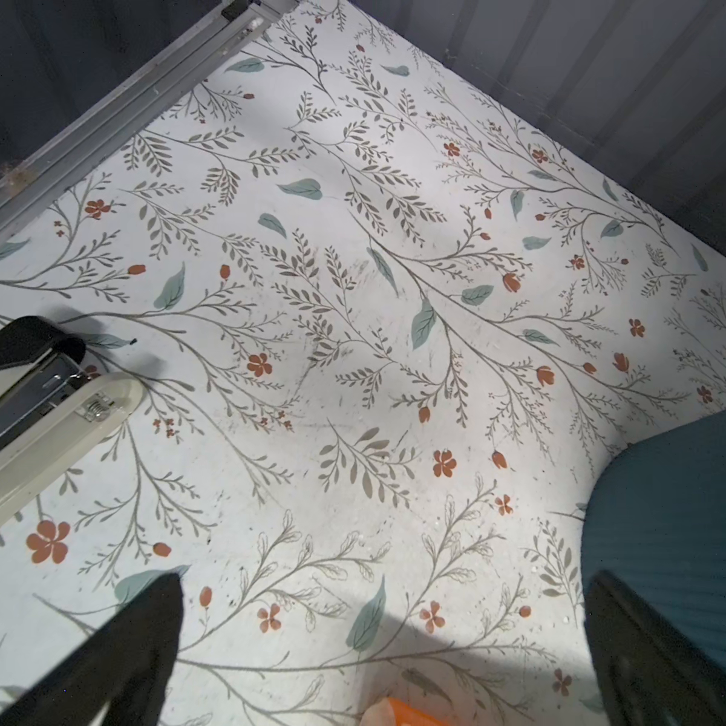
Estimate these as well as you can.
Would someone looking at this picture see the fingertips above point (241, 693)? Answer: Yes.
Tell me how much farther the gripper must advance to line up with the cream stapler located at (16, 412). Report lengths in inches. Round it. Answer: 4 inches.
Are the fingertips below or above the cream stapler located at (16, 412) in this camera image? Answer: Below.
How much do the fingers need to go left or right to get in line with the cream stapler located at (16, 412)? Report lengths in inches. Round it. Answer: 7 inches to the left.
